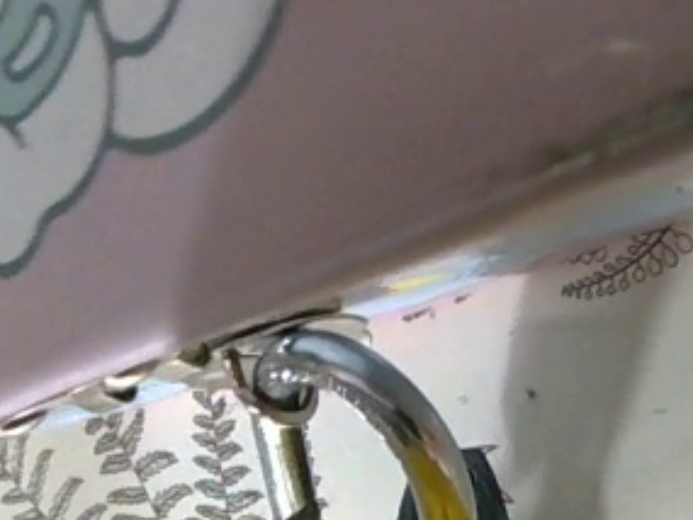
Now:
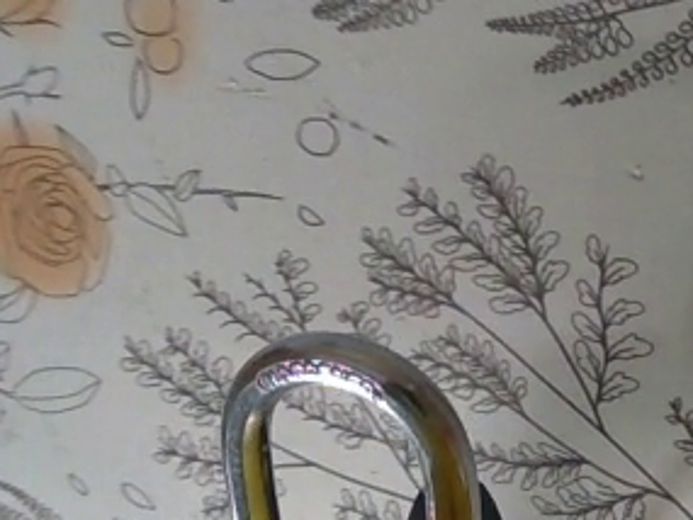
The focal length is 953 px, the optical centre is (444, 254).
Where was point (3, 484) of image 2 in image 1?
out of view
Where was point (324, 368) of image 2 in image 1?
moved
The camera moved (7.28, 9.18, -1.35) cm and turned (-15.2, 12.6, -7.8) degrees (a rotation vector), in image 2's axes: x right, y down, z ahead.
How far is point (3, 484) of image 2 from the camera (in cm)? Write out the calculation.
Match in image 1: out of view, so can't triangulate
Depth by eye ≈ 17.7 cm
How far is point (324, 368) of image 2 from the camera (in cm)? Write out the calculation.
Match in image 1: it moved, so can't triangulate
Depth by eye ≈ 9.2 cm
